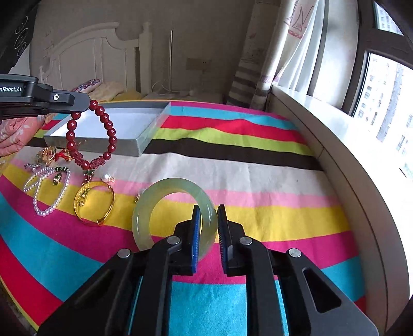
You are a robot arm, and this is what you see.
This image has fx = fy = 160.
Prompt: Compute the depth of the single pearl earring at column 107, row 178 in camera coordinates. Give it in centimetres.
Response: 17.9 centimetres

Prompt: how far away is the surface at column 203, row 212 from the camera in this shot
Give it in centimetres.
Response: 12.3 centimetres

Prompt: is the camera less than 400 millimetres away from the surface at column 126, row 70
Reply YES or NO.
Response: NO

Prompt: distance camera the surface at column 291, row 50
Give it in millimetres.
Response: 389 millimetres

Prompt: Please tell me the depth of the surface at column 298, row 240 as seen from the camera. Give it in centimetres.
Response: 14.5 centimetres

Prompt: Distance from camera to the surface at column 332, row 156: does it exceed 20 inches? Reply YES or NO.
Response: NO

